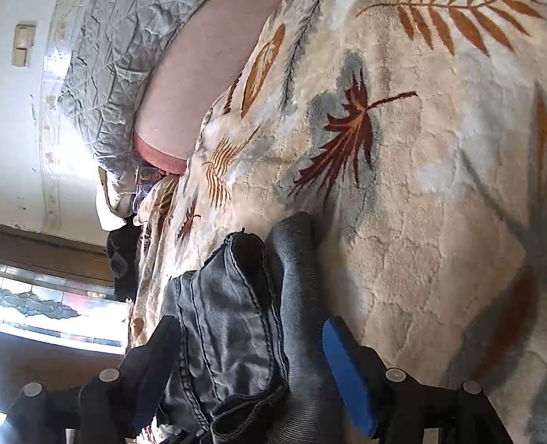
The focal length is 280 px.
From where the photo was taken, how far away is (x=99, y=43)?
1.590ft

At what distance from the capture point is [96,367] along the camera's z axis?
0.987m

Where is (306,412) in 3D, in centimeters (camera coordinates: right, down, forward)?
(2.2, 10.9, 13.4)

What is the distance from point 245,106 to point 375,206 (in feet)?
1.013

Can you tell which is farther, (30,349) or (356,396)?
(30,349)

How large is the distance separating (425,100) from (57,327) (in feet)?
4.963

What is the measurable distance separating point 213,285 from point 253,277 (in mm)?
40

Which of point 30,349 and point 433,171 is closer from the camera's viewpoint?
point 433,171

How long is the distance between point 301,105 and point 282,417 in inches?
10.50

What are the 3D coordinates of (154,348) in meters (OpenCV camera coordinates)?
(-0.041, 0.044, 0.084)

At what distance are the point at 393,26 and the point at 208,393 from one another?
345mm

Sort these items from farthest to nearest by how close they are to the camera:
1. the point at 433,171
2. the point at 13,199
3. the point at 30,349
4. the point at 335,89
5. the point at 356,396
the point at 13,199 > the point at 30,349 > the point at 335,89 > the point at 433,171 > the point at 356,396

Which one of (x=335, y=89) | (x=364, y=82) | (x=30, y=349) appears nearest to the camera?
(x=364, y=82)

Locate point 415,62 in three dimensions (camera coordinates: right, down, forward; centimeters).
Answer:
(9.9, -11.0, 15.1)

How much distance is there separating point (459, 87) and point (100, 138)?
0.784 m

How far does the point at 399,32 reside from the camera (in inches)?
6.44

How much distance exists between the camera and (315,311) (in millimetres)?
164

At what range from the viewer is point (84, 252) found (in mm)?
1263

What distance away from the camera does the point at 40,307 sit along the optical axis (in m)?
0.966

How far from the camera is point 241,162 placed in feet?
1.000

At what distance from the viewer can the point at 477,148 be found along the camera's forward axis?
108 millimetres

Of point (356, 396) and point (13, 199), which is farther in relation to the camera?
point (13, 199)

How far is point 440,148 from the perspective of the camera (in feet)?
0.421
